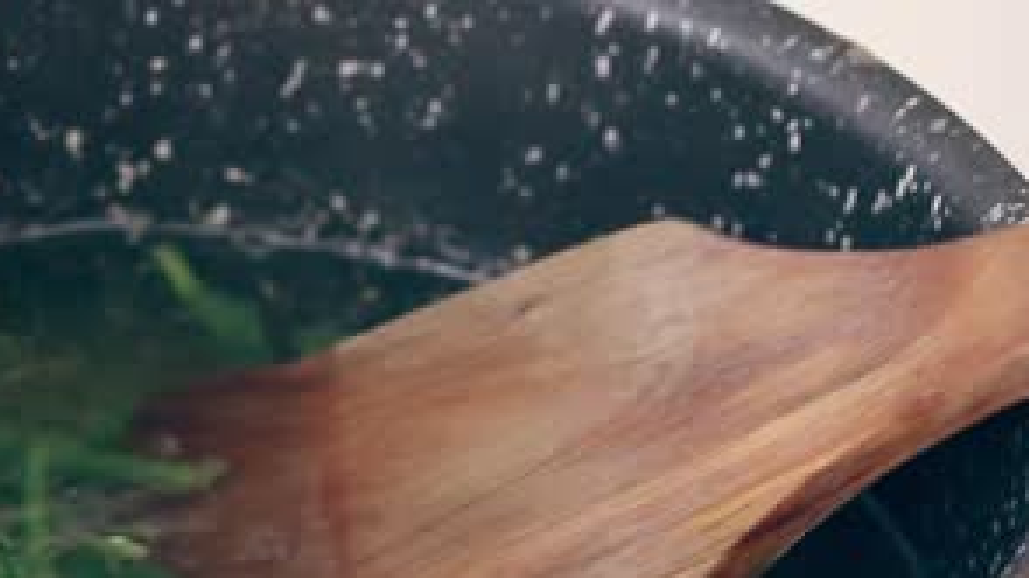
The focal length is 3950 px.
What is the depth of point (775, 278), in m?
0.457
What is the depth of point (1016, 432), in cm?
44.5
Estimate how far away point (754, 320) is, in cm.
45.5
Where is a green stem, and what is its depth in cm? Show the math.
Position in the image: (36, 506)
Opposite edges: (36, 443), (40, 576)
Apparent size = sqrt((40 - 36)^2 + (576 - 443)^2) = 133 px
Actual size ≈ 1.7 cm
Depth = focal length * actual size / apparent size = 3950 * 1.7 / 133 = 50.5 cm
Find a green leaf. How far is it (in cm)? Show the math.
Position in the image: (215, 310)
Opposite edges: (155, 250), (267, 362)
Apparent size = sqrt((267 - 155)^2 + (362 - 250)^2) = 158 px
Actual size ≈ 2.2 cm
Depth = focal length * actual size / apparent size = 3950 * 2.2 / 158 = 55.0 cm
